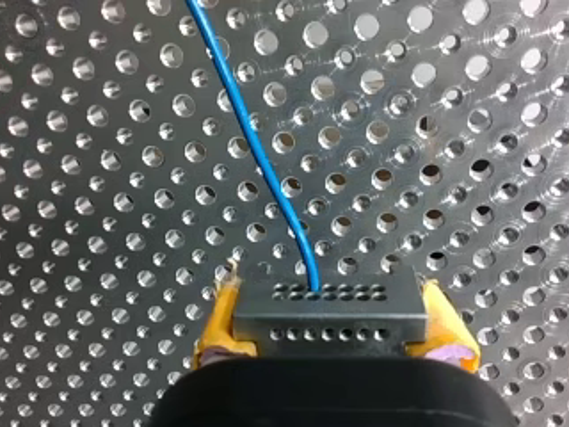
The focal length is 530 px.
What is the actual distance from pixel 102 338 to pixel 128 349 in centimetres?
1.5

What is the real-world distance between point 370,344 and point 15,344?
0.254m

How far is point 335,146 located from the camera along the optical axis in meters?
0.224

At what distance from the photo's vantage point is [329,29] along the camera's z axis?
20.7cm

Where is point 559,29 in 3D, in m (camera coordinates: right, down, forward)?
(0.099, -0.067, 0.191)

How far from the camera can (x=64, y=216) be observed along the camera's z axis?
264 mm

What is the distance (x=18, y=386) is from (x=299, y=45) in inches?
9.85

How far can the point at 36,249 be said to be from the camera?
0.275 m

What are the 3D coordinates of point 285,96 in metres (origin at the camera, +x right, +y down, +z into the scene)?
(0.000, -0.048, 0.222)

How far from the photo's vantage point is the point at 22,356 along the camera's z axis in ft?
0.999

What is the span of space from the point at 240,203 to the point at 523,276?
12.9 centimetres

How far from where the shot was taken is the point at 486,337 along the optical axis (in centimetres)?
24.3

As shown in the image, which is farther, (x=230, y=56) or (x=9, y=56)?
(x=9, y=56)

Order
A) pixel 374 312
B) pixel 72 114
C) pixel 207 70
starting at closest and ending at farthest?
pixel 374 312 → pixel 207 70 → pixel 72 114

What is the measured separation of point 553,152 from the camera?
0.206m

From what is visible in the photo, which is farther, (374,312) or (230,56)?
(230,56)

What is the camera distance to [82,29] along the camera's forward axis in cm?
22.9
